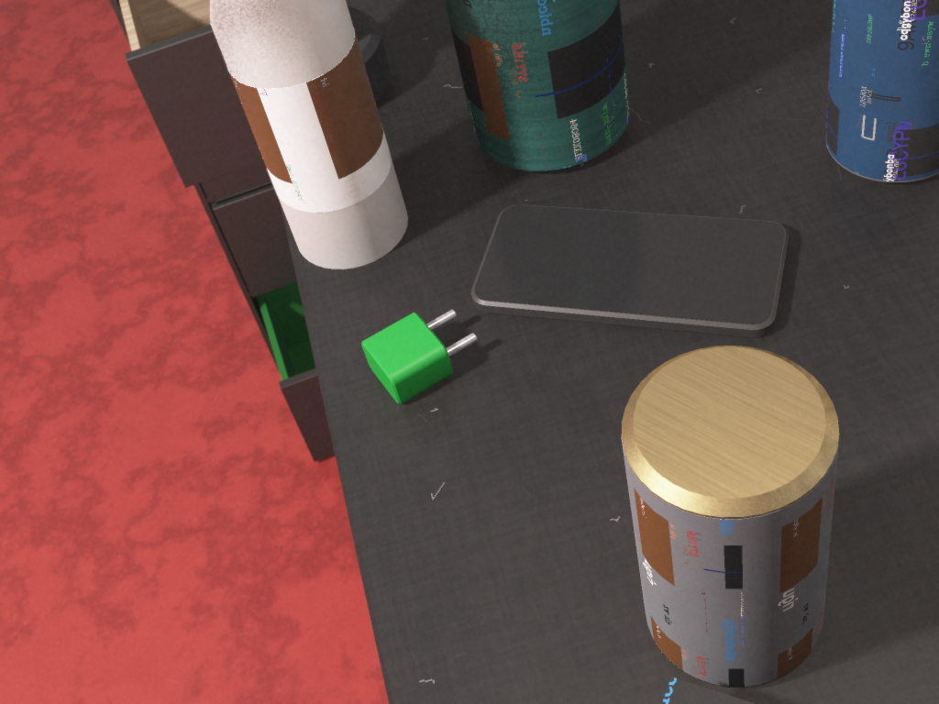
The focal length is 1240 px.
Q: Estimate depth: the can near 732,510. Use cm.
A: 36.4
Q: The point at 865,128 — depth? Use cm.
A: 58.2
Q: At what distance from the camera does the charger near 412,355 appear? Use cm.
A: 55.8
